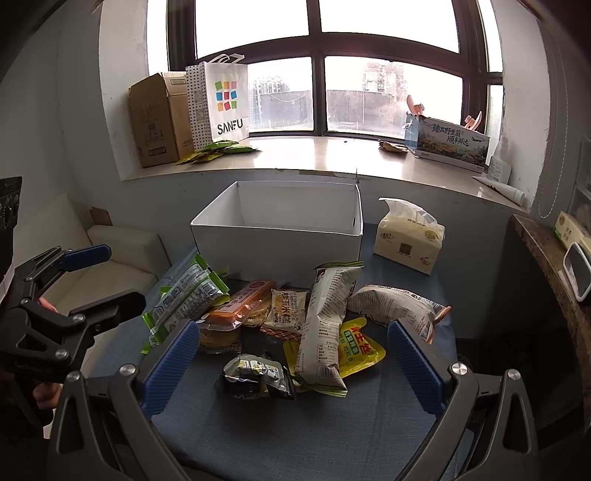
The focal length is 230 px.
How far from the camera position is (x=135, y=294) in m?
0.117

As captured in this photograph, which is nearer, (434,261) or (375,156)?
(434,261)

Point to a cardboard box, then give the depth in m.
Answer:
(155, 118), 0.661 m

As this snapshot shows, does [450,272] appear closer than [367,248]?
No

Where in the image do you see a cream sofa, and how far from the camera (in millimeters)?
(114, 261), 943 millimeters

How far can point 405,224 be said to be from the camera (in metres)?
0.406

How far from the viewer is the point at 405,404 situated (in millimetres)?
224

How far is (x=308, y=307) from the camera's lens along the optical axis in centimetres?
30.0

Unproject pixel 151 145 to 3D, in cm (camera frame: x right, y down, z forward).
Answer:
(-58.5, -46.3, 74.0)

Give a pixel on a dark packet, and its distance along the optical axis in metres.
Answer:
(255,374), 0.223 metres

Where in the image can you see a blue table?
(296, 426)

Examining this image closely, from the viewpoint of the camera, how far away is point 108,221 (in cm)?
93.6

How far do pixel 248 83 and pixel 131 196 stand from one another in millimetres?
775

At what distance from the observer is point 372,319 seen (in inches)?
12.84

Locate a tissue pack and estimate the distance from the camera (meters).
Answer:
(406, 241), 0.400 meters

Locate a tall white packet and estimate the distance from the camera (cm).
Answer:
(325,326), 25.8 cm

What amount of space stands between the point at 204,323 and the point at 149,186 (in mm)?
684

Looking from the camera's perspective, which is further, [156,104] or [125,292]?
[156,104]

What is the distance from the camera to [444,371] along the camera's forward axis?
6.3 centimetres

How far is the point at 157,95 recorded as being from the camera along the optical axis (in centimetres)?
59.5

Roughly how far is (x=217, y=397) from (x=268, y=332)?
0.120m

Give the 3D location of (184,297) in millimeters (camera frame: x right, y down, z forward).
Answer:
(-161, 62, 311)

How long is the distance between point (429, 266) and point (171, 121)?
0.949 metres
